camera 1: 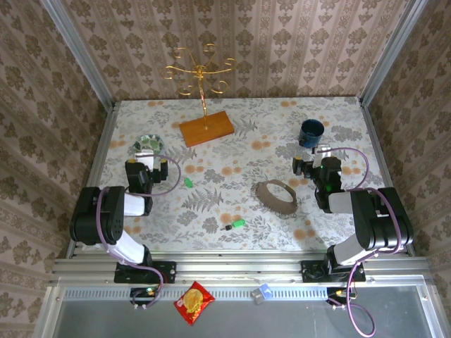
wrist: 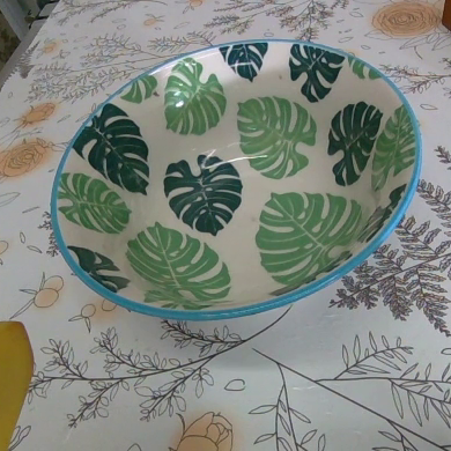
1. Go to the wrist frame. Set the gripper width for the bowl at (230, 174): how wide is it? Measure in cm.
11.8 cm
